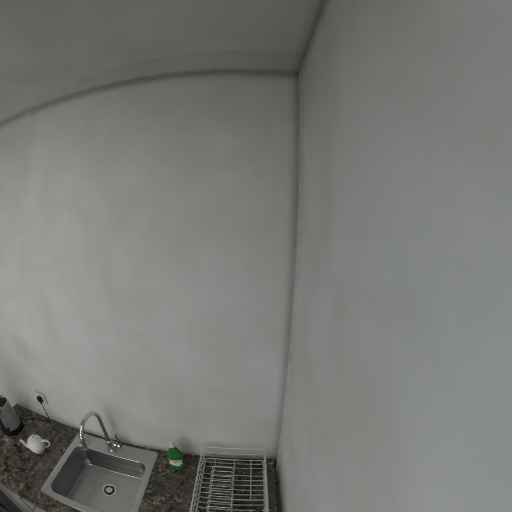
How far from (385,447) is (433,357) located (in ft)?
0.45

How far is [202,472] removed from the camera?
100.2cm

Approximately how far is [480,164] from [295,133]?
2.645 feet

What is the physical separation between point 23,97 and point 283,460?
1943 millimetres

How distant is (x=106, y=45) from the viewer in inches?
20.42

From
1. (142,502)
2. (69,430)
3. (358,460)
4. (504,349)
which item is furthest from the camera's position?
(69,430)

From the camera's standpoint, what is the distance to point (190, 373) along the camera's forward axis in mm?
1011

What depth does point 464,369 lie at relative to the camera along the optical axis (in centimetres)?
13.5

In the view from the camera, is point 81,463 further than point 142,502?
Yes

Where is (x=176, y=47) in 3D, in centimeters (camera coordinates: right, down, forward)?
(-24.6, -64.4, 60.8)

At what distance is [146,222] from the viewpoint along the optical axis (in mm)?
896

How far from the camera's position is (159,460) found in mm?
1038

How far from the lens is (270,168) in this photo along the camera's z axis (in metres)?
0.87

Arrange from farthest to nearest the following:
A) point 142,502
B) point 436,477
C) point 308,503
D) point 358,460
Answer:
point 142,502 > point 308,503 > point 358,460 > point 436,477

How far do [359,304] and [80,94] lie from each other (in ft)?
4.08

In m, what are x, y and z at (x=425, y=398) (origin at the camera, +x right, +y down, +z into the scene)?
(0.149, 0.125, 0.174)

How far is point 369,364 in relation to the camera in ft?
0.98

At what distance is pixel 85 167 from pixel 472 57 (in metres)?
1.14

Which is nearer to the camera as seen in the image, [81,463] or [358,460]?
[358,460]

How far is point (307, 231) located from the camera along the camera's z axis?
28.82 inches

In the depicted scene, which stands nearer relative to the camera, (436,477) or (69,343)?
(436,477)

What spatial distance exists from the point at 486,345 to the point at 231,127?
35.88 inches

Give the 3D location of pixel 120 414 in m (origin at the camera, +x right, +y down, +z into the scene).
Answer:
(-0.704, 0.824, 1.067)
